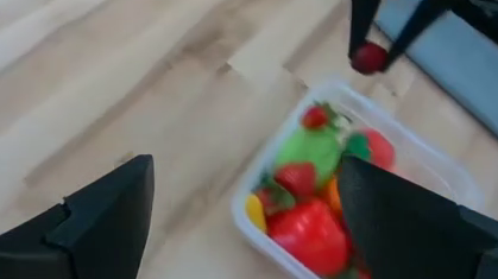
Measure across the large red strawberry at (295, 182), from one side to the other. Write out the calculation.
Real size ≈ 2.6 cm
Edge pixels: (294, 164), (297, 197)
Size in pixels = √((297 − 294)² + (197 − 164)²) = 33 px
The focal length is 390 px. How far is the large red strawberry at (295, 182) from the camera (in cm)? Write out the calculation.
Distance from the camera = focal length × real size ÷ size in pixels = 390 × 2.6 ÷ 33 = 30.7 cm
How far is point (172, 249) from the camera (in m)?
0.315
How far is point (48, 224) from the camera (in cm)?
6.5
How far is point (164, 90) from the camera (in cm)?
38.4
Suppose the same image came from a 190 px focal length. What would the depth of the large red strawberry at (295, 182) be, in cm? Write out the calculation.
Distance from the camera = focal length × real size ÷ size in pixels = 190 × 2.6 ÷ 33 = 15.0 cm
